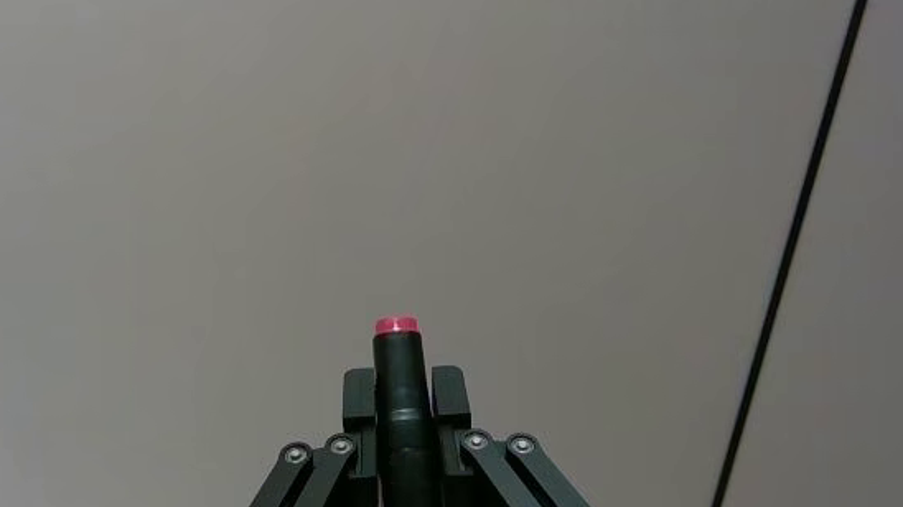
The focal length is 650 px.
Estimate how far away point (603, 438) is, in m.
0.275
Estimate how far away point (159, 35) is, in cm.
33.4
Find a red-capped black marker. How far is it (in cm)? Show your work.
Pixel: (409, 448)
Edge pixels: (377, 419), (430, 415)
Span in pixels = √((430 − 377)² + (419 − 415)²) = 53 px
Actual span ≈ 1.1 cm
Depth = focal length × actual span / span in pixels = 650 × 1.1 / 53 = 13.5 cm
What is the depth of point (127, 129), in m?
0.348
